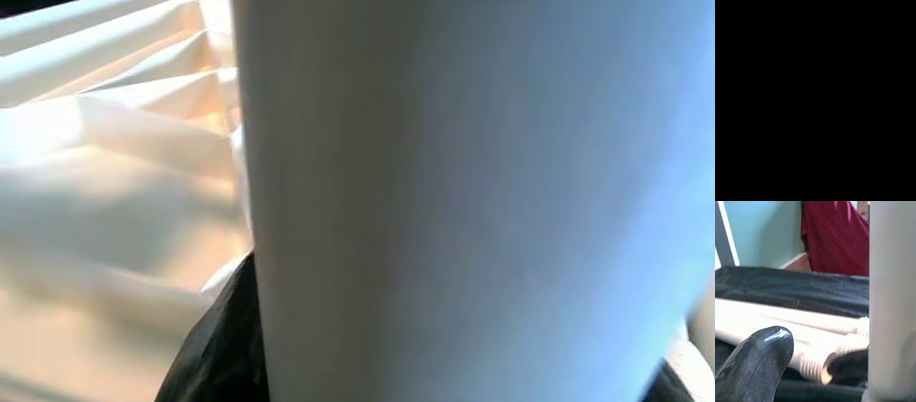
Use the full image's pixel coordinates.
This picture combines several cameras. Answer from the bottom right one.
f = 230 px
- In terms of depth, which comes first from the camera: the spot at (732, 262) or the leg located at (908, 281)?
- Should be the leg located at (908, 281).
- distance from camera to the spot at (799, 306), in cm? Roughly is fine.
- Maybe 50 centimeters.
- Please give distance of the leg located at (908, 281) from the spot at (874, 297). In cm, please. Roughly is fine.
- 2 centimeters
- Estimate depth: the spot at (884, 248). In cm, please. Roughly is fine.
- Depth: 10 centimeters.
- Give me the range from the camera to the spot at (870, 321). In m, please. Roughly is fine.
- About 0.12 meters.
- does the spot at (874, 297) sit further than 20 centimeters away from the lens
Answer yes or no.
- No.
